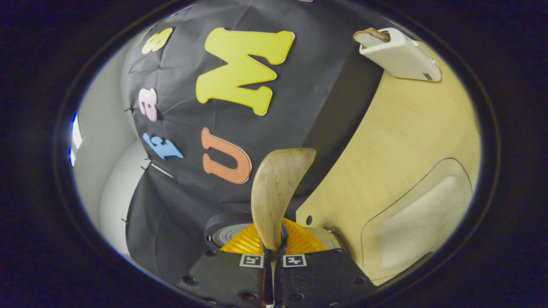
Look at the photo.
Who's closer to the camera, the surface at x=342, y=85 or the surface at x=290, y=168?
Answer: surface at x=290, y=168
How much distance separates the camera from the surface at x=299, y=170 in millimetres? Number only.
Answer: 85
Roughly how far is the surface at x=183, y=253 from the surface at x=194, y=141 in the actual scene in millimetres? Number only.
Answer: 1170
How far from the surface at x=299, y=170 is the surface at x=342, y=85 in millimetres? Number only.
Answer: 461
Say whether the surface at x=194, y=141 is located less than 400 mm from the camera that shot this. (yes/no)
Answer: No
